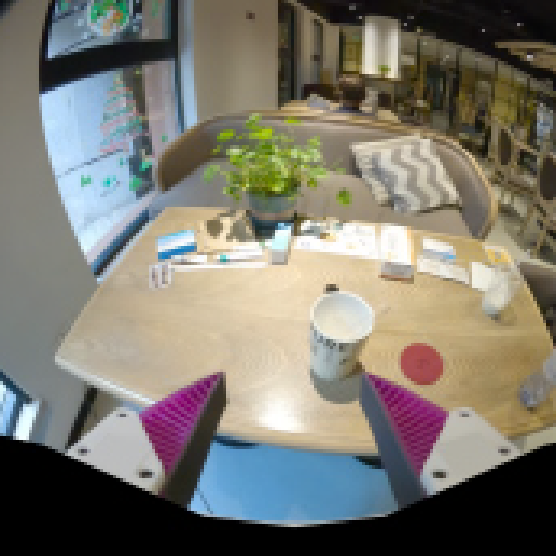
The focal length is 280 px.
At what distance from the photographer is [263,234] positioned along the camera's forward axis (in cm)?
74.3

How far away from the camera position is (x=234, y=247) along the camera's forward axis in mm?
708

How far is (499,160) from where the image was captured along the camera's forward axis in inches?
85.37

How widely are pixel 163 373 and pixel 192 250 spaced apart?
342 millimetres

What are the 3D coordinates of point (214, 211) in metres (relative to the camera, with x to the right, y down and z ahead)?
(-0.202, -0.209, 0.867)

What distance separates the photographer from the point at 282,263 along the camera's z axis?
0.666 meters

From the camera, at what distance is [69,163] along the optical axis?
92.6 centimetres

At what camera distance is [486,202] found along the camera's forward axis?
1.043 meters

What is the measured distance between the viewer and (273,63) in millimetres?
2704

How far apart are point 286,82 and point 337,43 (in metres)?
2.120

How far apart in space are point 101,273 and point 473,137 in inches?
243.63

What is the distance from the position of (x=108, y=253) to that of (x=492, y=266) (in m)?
1.628

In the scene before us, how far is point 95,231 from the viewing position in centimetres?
121.4

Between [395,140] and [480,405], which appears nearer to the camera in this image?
[480,405]

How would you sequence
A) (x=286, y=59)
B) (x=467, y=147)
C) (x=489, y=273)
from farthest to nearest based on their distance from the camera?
(x=467, y=147) → (x=286, y=59) → (x=489, y=273)

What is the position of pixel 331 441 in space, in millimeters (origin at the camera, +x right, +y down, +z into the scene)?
(76, 245, 366)

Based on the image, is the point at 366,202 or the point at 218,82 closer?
the point at 366,202

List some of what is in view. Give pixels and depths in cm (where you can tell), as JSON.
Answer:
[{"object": "grey sofa", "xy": [476, 198], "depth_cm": 112.3}, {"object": "plant", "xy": [266, 163], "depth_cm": 64.5}, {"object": "poster", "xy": [105, 14]}, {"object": "pale wooden table", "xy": [160, 324], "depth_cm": 53.5}]
